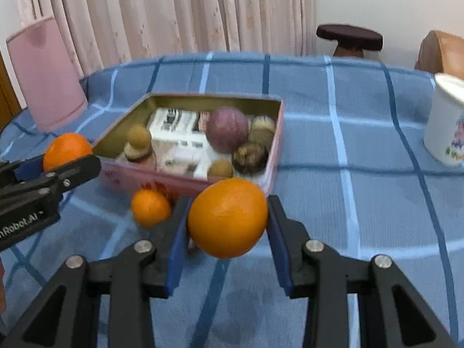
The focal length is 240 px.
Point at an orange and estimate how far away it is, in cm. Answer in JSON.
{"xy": [228, 215], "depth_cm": 9.4}
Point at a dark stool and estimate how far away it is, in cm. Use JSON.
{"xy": [353, 39], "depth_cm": 157.5}
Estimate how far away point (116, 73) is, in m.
0.442
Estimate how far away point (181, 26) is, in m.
1.236
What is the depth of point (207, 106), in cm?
32.4
